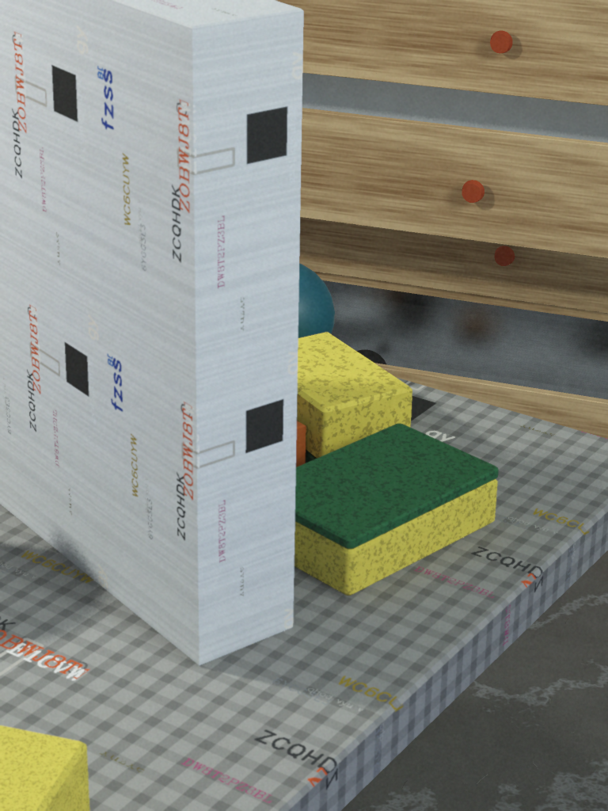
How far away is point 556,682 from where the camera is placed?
1.864 m

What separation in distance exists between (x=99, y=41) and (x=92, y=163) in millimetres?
54

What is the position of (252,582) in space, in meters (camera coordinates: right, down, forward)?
(-0.023, 0.078, 0.765)

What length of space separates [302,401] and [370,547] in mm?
137

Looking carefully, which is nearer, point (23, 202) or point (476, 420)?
point (23, 202)

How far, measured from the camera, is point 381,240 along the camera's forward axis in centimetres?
240.5

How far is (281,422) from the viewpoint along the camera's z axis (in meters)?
0.741

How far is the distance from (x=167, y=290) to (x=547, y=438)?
0.336 metres

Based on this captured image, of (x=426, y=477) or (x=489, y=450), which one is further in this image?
(x=489, y=450)

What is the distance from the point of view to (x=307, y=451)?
93.8cm

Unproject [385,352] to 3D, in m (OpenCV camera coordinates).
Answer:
(0.120, -0.078, 2.569)

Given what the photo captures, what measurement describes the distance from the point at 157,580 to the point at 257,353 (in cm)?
12.3

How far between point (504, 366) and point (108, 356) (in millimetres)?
1796

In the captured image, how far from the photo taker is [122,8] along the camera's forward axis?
67.6 cm

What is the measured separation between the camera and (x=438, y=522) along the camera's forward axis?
2.779 ft

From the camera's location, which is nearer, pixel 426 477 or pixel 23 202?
pixel 23 202

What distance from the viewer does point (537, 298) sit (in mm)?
2364

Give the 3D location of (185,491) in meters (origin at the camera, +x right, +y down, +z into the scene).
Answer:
(-0.050, 0.036, 0.733)

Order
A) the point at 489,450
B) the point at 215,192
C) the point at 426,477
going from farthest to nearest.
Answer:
1. the point at 489,450
2. the point at 426,477
3. the point at 215,192

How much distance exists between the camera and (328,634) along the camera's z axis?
789 millimetres

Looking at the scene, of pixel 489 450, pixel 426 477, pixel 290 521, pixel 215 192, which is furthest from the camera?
pixel 489 450

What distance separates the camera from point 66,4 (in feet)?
2.324

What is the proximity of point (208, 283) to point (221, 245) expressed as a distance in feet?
0.051
